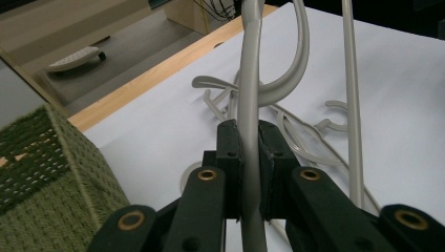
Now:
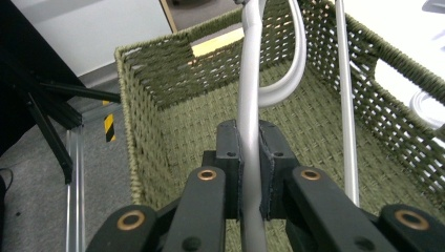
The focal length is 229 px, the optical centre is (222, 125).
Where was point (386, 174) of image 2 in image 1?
out of view
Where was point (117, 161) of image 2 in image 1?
out of view
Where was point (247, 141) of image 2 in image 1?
moved
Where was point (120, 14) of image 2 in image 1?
out of view
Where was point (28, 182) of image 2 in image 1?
out of view
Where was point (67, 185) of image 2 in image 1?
out of view
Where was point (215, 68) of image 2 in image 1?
out of view
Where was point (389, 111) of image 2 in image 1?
hidden
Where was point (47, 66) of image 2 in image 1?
out of view
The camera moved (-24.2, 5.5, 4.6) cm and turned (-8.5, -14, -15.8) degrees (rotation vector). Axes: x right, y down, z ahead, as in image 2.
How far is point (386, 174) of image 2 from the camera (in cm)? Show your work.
In image 1: out of view, so can't triangulate
Depth ≈ 25.2 cm
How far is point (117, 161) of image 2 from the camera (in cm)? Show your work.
In image 1: out of view, so can't triangulate
Depth ≈ 111.0 cm
